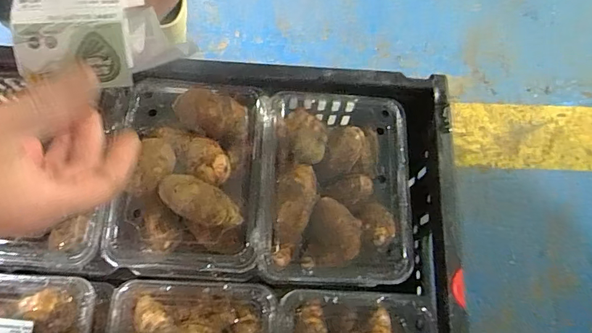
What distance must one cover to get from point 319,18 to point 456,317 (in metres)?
0.692

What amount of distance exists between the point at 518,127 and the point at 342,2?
434 mm

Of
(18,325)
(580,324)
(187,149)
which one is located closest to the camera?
(18,325)

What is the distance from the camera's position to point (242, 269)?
0.363 meters

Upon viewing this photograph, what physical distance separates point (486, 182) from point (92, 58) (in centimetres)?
70.0

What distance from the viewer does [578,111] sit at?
0.827 m

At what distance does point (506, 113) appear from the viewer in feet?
2.713

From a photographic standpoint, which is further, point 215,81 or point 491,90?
point 491,90

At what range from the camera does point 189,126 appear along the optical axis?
393mm

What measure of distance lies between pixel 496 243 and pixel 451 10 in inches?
19.68

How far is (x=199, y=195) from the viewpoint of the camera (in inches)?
14.15

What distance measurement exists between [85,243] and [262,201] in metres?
0.152

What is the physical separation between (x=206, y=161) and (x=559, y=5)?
928mm

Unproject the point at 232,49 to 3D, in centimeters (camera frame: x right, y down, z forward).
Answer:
(-12.7, -23.2, 83.8)

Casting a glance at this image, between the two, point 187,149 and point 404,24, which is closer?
point 187,149

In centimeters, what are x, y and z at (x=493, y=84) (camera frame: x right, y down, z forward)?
(40.3, -16.8, 86.4)

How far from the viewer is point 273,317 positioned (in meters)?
0.349

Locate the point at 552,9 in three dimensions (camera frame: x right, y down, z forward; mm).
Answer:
(557, -341, 918)

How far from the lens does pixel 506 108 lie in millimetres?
830

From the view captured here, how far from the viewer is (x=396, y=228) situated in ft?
1.217

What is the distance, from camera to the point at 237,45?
841 mm

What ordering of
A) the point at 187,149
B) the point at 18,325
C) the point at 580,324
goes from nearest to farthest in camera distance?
the point at 18,325, the point at 187,149, the point at 580,324

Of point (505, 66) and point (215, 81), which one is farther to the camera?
point (505, 66)
